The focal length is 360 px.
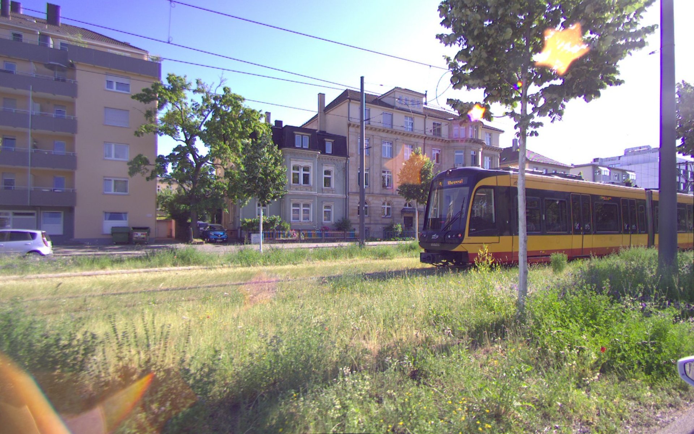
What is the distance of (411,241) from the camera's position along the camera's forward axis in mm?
12263

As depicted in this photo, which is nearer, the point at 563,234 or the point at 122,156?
the point at 563,234

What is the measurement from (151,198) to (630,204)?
33713mm

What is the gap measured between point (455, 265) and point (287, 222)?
2542 cm

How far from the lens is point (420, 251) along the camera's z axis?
40.2 ft

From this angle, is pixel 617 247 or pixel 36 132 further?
pixel 36 132

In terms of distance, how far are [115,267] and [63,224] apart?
2430 centimetres

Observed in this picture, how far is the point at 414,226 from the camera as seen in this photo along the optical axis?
11863 millimetres

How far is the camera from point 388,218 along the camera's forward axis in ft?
150

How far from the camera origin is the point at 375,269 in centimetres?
1162

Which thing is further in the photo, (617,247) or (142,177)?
(142,177)

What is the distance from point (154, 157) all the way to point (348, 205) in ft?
71.1

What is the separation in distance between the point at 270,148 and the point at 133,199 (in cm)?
1934

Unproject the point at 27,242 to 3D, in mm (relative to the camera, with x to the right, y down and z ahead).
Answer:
(-14419, 977, 15931)

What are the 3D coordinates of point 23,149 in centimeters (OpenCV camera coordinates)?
(-2440, -506, 2664)

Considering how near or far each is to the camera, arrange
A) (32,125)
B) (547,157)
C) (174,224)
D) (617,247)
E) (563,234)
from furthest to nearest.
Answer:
(547,157) > (174,224) > (32,125) > (617,247) > (563,234)

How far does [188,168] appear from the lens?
3243 centimetres

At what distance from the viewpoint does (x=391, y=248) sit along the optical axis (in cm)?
1683

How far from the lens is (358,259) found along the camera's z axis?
544 inches

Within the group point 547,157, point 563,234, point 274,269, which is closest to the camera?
point 274,269

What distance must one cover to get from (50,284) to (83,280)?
0.63 meters

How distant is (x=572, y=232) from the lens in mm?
13956

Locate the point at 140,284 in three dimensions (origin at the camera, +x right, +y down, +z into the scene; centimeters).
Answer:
(-501, 148, 852)
